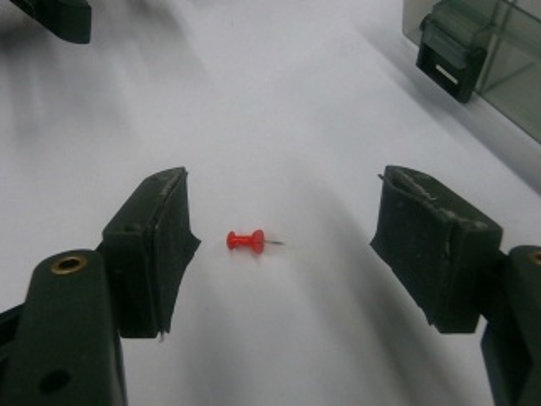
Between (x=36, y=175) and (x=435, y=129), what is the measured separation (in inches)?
7.72

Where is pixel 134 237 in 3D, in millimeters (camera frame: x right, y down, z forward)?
(-26, 7, 69)

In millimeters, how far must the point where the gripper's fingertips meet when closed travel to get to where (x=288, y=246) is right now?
29

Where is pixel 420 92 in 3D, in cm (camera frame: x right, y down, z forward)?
(6.3, -4.7, 15.7)

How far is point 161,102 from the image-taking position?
19.3cm

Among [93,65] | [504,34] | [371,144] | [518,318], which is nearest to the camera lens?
[518,318]

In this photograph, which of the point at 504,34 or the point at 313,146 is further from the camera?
the point at 313,146

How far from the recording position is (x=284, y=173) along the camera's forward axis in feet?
0.51

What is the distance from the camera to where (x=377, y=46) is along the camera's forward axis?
0.17 meters

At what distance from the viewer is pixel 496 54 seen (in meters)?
0.12

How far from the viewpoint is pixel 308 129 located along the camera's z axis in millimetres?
162

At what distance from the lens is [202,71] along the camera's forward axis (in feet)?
0.64

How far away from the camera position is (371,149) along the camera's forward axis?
150 mm

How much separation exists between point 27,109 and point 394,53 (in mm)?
212

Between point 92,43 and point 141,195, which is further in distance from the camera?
point 92,43

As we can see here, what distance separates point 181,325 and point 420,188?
0.318 ft

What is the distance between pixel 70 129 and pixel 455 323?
0.674 feet

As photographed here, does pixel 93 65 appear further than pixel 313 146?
Yes

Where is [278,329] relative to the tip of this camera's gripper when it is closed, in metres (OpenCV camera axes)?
(-0.002, 0.037, 0.015)

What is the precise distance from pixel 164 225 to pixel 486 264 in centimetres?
6.6

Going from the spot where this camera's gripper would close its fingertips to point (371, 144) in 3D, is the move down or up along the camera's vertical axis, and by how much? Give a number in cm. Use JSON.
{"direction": "up", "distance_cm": 3.0}

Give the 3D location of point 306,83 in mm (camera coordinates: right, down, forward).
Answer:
(17, -56, 174)

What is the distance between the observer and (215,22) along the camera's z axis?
0.696 feet

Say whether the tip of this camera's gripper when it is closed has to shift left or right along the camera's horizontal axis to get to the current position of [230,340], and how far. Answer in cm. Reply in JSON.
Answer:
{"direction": "left", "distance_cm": 1.9}

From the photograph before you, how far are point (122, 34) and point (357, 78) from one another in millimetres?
156

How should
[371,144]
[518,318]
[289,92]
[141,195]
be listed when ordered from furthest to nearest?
1. [289,92]
2. [371,144]
3. [141,195]
4. [518,318]

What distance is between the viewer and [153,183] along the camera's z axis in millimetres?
92
